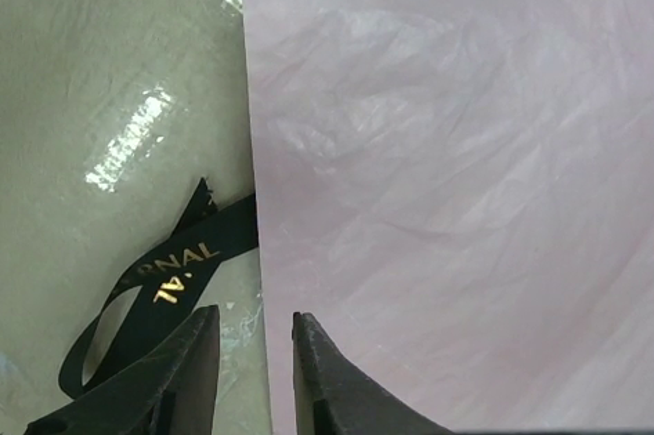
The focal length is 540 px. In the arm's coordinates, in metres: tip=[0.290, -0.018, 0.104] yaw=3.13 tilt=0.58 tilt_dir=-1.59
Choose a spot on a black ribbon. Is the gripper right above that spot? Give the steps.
Black ribbon: at (210, 235)
Spot straight below the gripper: (262, 242)
Error right in the image ≈ -0.022 m
Error up in the image ≈ 0.002 m
Image right, in the arm's axes = (cos(yaw), sin(yaw)) = (cos(3.13), sin(3.13)) = (-1.000, 0.012)
Image up, in the arm's axes = (-sin(yaw), cos(yaw)) = (-0.012, -1.000)
Move = error right × image right + error up × image up = -0.022 × (-1.000, 0.012) + 0.002 × (-0.012, -1.000) = (0.022, -0.002) m
Target = tip + move = (0.290, -0.018) + (0.022, -0.002) = (0.312, -0.020) m
Length of the move = √(0.022² + (-0.002)²) = 0.022 m
Lined up (within 0.02 m)? 0.022 ≥ 0.02, so no
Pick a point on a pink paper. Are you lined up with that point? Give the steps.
Pink paper: at (484, 72)
Spot straight below the gripper: (262, 242)
Error right in the image ≈ 0.087 m
Error up in the image ≈ 0.069 m
Image right, in the arm's axes = (cos(yaw), sin(yaw)) = (cos(3.13), sin(3.13)) = (-1.000, 0.012)
Image up, in the arm's axes = (-sin(yaw), cos(yaw)) = (-0.012, -1.000)
Move = error right × image right + error up × image up = 0.087 × (-1.000, 0.012) + 0.069 × (-0.012, -1.000) = (-0.088, -0.068) m
Target = tip + move = (0.290, -0.018) + (-0.088, -0.068) = (0.202, -0.086) m
Length of the move = √((-0.088)² + (-0.068)²) = 0.111 m
Lined up (within 0.02 m)? 0.111 ≥ 0.02, so no
